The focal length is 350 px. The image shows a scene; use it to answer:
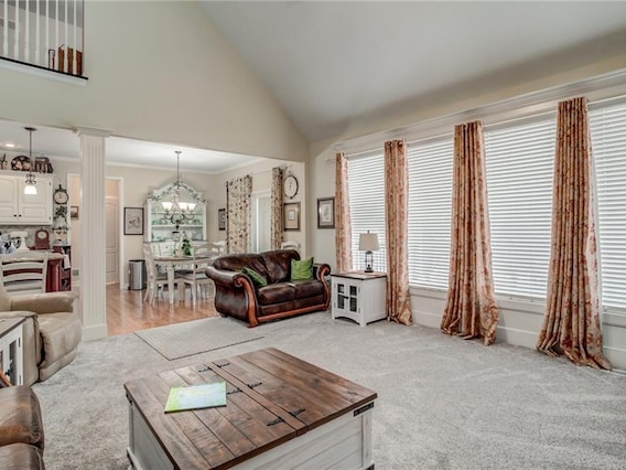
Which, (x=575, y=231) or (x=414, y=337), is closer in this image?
(x=575, y=231)

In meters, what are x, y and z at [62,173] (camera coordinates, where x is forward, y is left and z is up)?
(7.06, 5.09, 1.24)

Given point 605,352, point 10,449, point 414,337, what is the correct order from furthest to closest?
point 414,337 > point 605,352 > point 10,449

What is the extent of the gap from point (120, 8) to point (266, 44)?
1.82 m

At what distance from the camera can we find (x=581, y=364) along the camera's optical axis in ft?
10.4

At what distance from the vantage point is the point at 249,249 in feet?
25.8

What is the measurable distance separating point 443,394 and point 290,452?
5.39ft

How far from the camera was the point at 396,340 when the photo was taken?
3.98 m

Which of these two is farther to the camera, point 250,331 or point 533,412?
point 250,331

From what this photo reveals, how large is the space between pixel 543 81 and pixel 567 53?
0.29 m

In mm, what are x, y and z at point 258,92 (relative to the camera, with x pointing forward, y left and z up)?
(5583, 876, 2288)

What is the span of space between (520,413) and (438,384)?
1.99 ft

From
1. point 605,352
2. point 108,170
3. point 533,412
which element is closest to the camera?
point 533,412

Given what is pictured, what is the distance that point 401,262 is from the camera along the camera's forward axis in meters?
4.76

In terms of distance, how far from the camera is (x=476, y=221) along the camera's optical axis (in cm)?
399

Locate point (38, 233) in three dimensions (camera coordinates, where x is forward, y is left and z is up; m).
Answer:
(6.68, 5.28, 0.03)

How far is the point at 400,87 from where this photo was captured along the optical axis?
4.51 metres

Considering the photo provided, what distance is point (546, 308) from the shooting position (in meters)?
3.52

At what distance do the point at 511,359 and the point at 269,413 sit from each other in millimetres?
2778

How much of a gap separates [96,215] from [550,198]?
4.96m

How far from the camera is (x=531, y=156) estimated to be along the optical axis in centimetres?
370

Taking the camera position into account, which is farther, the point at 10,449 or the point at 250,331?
the point at 250,331

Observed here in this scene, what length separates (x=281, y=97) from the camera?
18.7ft
